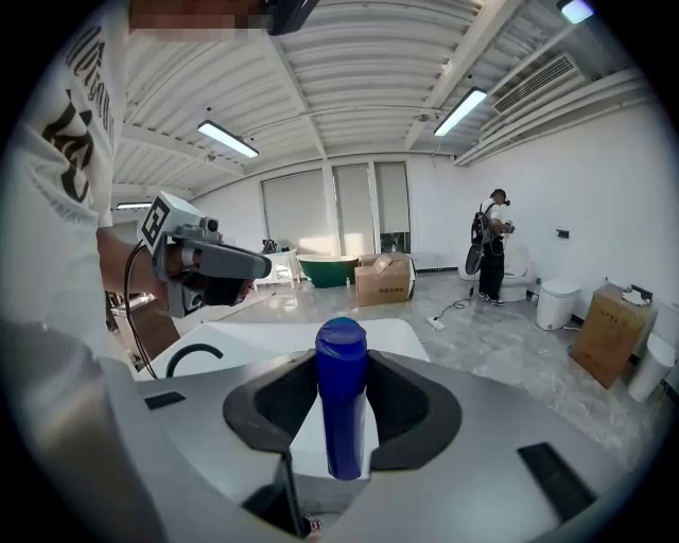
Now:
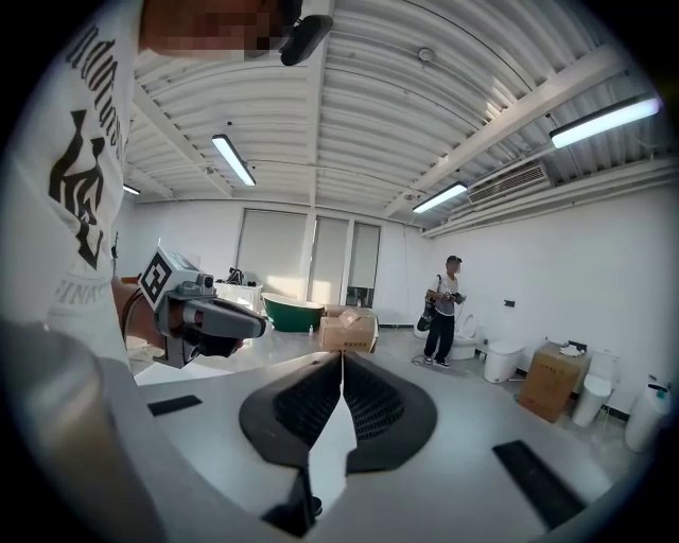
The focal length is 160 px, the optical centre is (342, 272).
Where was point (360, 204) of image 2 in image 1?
[374, 141]
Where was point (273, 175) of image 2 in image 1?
[272, 140]
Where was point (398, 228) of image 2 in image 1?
[425, 160]
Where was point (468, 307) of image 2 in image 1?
[517, 239]
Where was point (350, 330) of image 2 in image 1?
[384, 276]
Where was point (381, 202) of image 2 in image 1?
[396, 133]
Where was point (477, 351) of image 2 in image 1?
[529, 292]
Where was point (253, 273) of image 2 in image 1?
[285, 239]
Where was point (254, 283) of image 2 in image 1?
[287, 248]
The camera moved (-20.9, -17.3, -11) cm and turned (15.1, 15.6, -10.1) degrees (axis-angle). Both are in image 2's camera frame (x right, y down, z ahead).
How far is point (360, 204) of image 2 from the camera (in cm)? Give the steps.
Same point in image 1: (374, 141)
Lens distortion: too large to triangulate
Depth ≈ 355.3 cm
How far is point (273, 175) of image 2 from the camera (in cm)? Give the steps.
Same point in image 1: (272, 140)
Lens distortion: too large to triangulate
Depth ≈ 257.6 cm
